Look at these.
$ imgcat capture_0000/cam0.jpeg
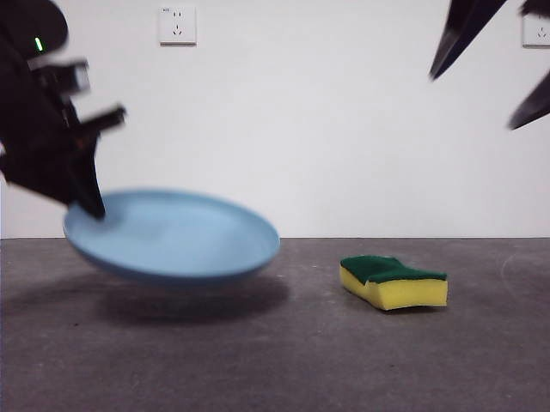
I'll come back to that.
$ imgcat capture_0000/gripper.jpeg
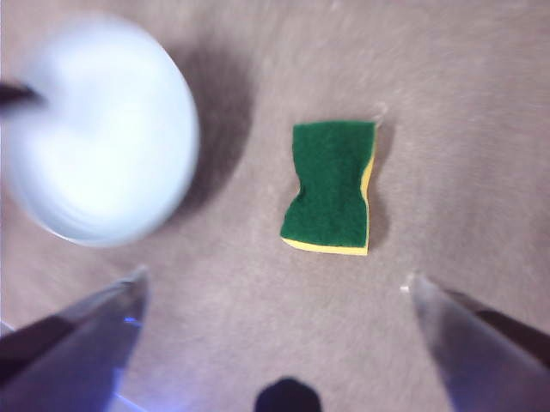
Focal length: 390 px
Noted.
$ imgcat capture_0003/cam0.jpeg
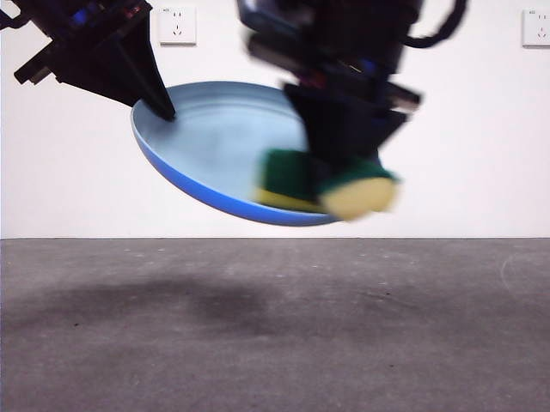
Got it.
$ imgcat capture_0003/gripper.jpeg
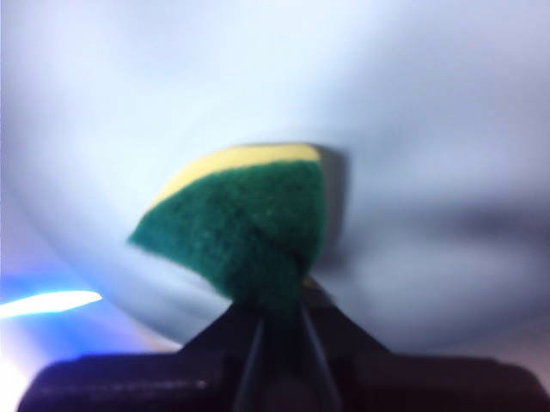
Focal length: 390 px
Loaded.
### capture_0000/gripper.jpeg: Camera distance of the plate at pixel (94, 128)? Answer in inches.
16.8 inches

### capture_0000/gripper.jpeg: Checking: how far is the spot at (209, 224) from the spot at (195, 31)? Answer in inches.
8.7 inches

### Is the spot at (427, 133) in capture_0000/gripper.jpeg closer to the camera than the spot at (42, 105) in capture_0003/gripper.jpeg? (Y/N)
N

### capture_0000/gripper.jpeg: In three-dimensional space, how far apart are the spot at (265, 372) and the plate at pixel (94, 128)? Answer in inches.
12.3 inches

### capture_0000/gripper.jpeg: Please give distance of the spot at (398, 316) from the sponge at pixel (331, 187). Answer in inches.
4.3 inches

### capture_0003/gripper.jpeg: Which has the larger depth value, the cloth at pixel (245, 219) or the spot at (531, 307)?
The spot at (531, 307)

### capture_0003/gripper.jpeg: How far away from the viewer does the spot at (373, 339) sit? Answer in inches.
3.4 inches

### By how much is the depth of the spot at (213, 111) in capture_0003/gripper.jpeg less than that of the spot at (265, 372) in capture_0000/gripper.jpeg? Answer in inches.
7.1 inches

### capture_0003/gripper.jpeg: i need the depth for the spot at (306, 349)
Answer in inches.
3.6 inches

